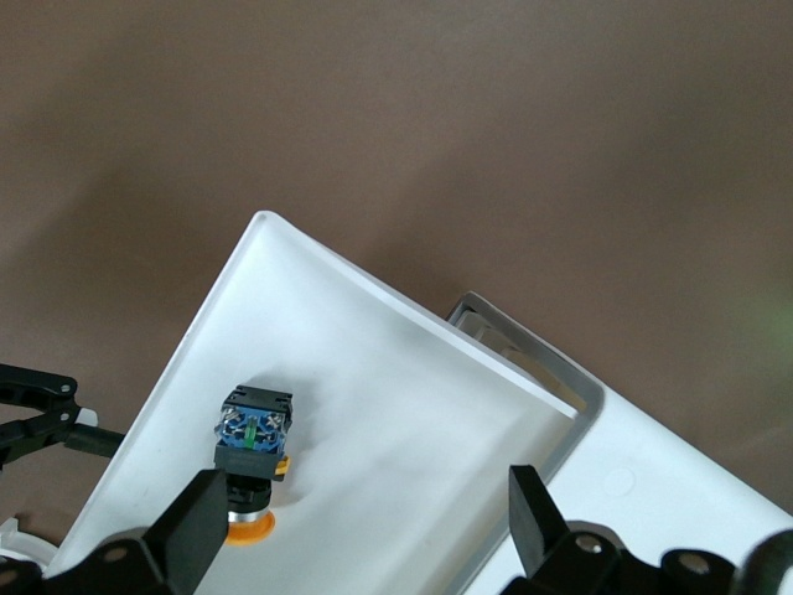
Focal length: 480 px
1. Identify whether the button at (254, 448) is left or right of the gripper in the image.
left
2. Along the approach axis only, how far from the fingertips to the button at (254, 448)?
approx. 85 millimeters
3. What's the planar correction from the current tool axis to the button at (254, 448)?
64 millimeters to the left; 28 millimeters down
